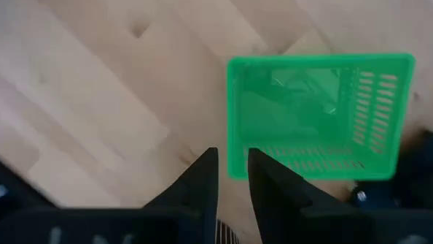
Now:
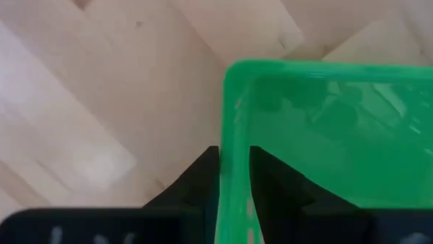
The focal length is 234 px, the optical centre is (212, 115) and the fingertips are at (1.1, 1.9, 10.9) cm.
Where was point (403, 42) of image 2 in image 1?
[320, 45]
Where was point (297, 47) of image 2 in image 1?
[263, 52]
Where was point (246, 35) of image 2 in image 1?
[234, 46]
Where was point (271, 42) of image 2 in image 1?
[248, 49]
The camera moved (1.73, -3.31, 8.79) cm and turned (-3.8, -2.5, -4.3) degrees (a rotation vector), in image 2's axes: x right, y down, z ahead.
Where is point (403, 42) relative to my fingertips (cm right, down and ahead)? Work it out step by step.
Match in image 1: (320, 45)
Lens distortion: small
Without the rotation = (320, 45) rotated by (3.8, 2.5, 4.3) degrees = (341, 35)
Shift in x = 341 - 403 = -62 px
Pixels from centre = 341 - 212 = 129 px
Depth = (focal length * move right - pixels from centre * move ahead) / shift = (234 * 1.73 - 129 * 8.79) / (-62) = (404.82 - 1133.91) / (-62) = -729.09 / (-62) = 11.8 cm
Right of the camera ~ 9.8 cm
Down from the camera ~ -3.7 cm
From the fingertips = (right, down, depth) - fingertips = (9.8, -3.7, 11.8) - (1.1, 1.9, 10.9) = (8.7, -5.6, 0.9) cm
Between the fingers? no
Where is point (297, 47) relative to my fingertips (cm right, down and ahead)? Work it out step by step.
Match in image 1: (263, 52)
Lens distortion: small
Without the rotation = (263, 52) rotated by (3.8, 2.5, 4.3) degrees = (280, 39)
Shift in x = 280 - 297 = -17 px
Pixels from centre = 280 - 212 = 68 px
Depth = (focal length * move right - pixels from centre * move ahead) / shift = (234 * 1.73 - 68 * 8.79) / (-17) = (404.82 - 597.72) / (-17) = -192.9 / (-17) = 11.3 cm
Right of the camera = (x - centre x) * depth / focal length = (297 - 212) * 11.3 / 234 = 4.1 cm
Down from the camera = (y - centre y) * depth / focal length = (47 - 115) * 11.3 / 234 = -3.3 cm
From the fingertips = (right, down, depth) - fingertips = (4.1, -3.3, 11.3) - (1.1, 1.9, 10.9) = (3.0, -5.2, 0.4) cm
Between the fingers? no
